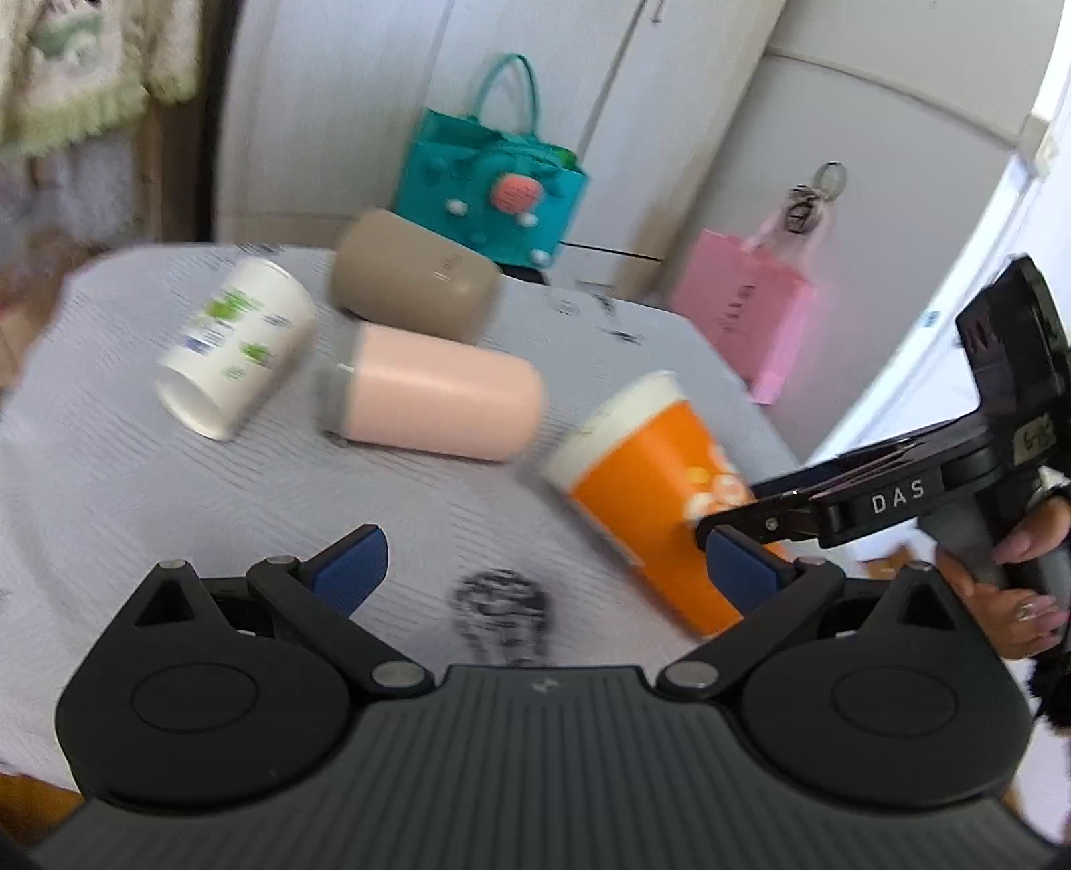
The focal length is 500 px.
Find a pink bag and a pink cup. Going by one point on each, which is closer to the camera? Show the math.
Pink bag: pixel (744, 314), depth ≈ 90.3 cm
Pink cup: pixel (436, 401), depth ≈ 24.0 cm
Comparison: 24.0 < 90.3
Closer: pink cup
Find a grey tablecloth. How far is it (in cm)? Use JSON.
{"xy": [134, 482], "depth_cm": 18.3}
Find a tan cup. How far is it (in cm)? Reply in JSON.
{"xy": [416, 281], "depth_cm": 29.1}
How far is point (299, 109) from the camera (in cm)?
65.7
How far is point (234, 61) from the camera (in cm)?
54.2
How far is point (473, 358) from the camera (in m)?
0.255
